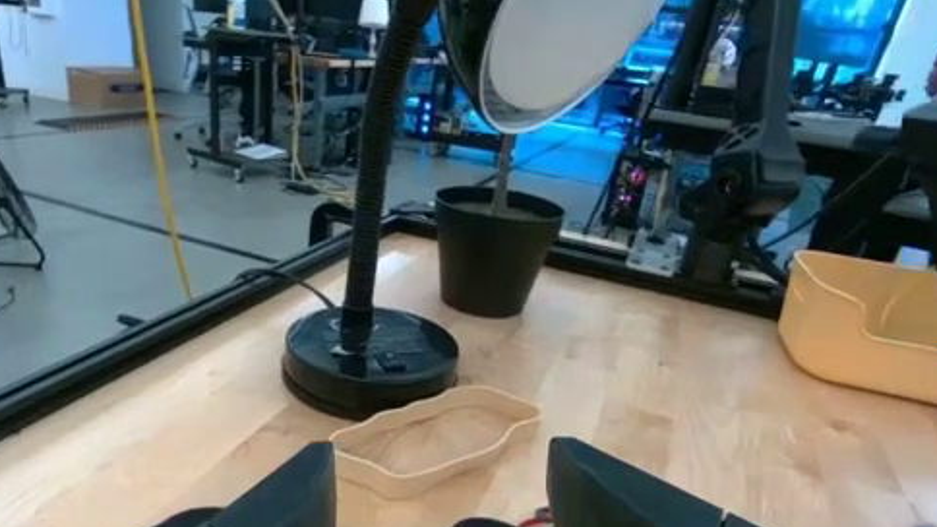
1. Are the robot's fingers to the right of the dark pot at (494, 245)?
no
2. If you had to move the lamp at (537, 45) by hand to line it up with the gripper, which sideways direction in the image would you move it?
left
3. Measured from the camera, is the lamp closer or farther than the dark pot at (494, 245)?
closer
4. To reach the dark pot at (494, 245), which vertical direction in the picture must the lamp travel?
down
